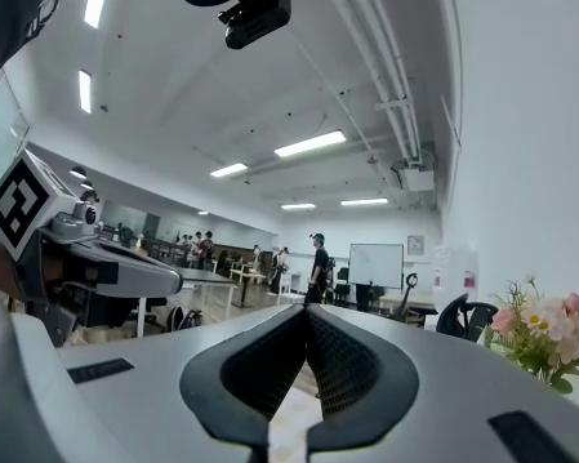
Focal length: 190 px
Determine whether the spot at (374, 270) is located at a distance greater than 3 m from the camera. Yes.
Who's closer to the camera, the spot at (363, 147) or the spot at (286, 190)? Looks like the spot at (363, 147).
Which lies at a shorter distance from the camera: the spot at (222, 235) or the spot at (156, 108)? The closer one is the spot at (156, 108).
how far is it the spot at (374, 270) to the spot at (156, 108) Roughly 5.66 m in a straight line.
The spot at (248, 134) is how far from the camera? It's 3.68 m away.
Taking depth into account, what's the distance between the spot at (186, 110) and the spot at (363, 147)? About 3.55 m, straight-line.
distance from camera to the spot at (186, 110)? Its depth is about 3.19 m.
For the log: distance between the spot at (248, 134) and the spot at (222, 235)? Best guess: 2.96 m.
